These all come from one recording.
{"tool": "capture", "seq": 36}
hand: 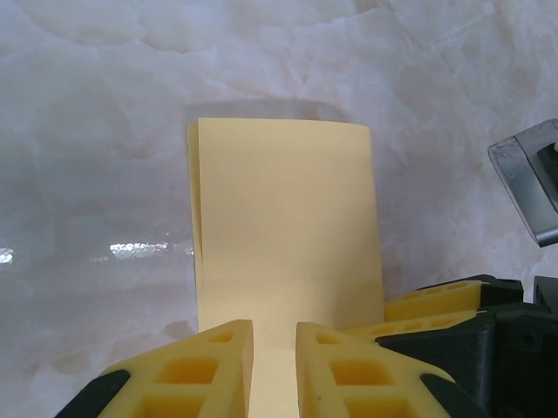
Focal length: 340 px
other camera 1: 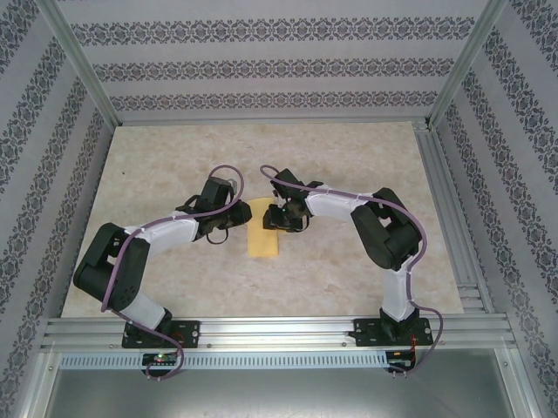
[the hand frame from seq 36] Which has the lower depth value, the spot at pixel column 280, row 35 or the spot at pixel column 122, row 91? the spot at pixel column 122, row 91
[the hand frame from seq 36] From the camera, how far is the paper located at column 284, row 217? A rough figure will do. 15 centimeters
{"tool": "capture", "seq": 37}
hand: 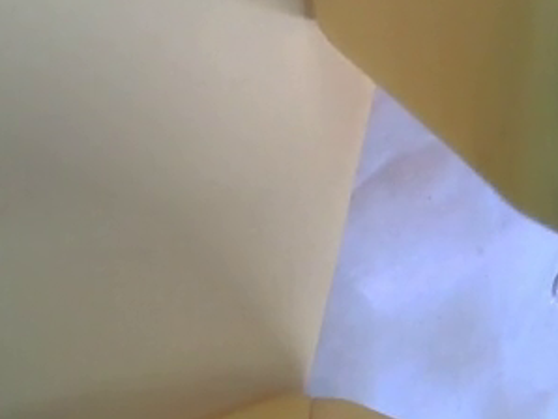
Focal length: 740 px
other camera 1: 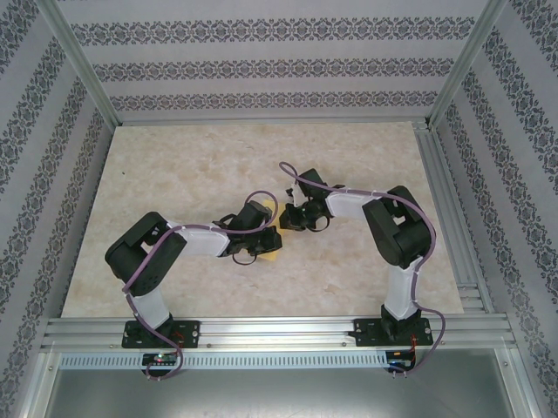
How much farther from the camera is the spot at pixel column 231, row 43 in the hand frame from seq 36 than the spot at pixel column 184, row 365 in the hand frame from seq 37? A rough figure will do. 7 centimeters
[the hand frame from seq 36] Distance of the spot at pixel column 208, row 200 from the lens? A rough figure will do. 14 centimeters
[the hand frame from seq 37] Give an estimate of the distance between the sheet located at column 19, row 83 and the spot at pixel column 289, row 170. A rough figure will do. 3 centimeters
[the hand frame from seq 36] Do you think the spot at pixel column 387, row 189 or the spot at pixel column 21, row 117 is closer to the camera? the spot at pixel column 21, row 117
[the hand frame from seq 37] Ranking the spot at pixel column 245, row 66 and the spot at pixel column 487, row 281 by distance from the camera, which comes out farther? the spot at pixel column 487, row 281
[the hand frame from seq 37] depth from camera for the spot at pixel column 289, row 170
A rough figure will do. 9 centimeters
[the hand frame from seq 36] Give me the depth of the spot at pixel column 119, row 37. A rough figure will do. 13 centimeters
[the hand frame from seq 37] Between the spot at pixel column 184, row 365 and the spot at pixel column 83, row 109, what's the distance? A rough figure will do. 3 centimeters
